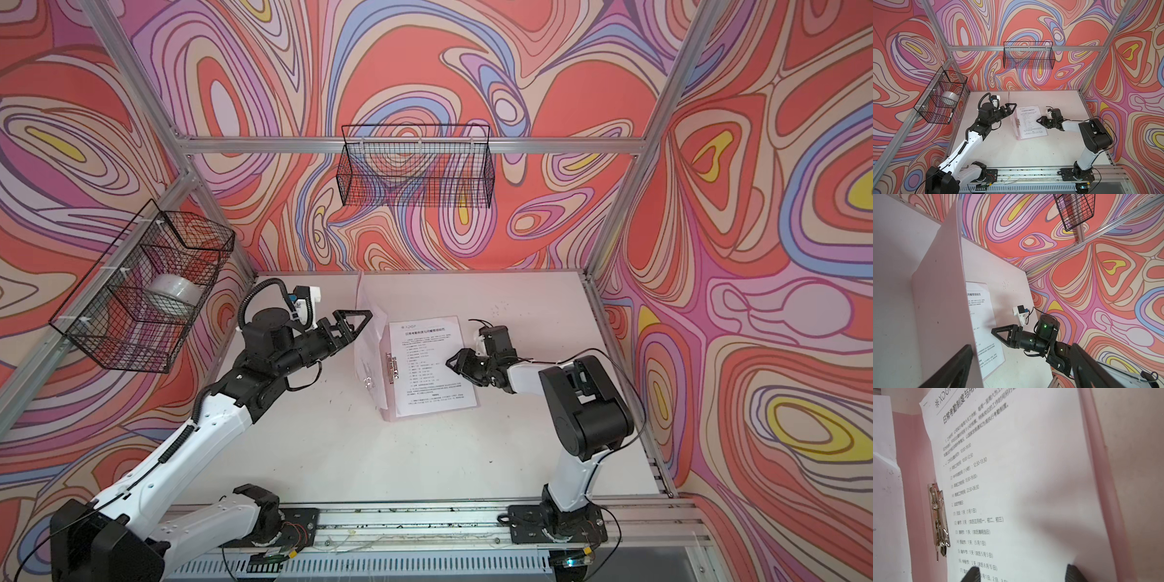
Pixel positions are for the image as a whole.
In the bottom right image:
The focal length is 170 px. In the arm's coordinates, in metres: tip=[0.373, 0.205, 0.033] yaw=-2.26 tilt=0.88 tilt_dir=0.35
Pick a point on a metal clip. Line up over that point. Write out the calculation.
Metal clip: pixel (939, 517)
Going straight down, the gripper lands at: (1039, 563)
Gap right in the image ≈ -0.171 m
Gap up in the image ≈ -0.005 m (as if seen from straight overhead; perspective puts the point's pixel above the landing spot)
Image right, in the arm's axes = (cos(yaw), sin(yaw)) = (cos(-2.26), sin(-2.26)) = (-0.636, -0.772)
Image up, in the arm's axes = (-sin(yaw), cos(yaw)) = (0.772, -0.636)
Move = gap right * image right + gap up * image up = -0.171 * (-0.636, -0.772) + (-0.005) * (0.772, -0.636) = (0.105, 0.135) m
Target = tip + move = (0.373, 0.205) + (0.105, 0.135) = (0.478, 0.340) m
Distance to move = sqrt(0.105^2 + 0.135^2) = 0.171 m
Lined up already (within 0.02 m)? 0.171 >= 0.02, so no
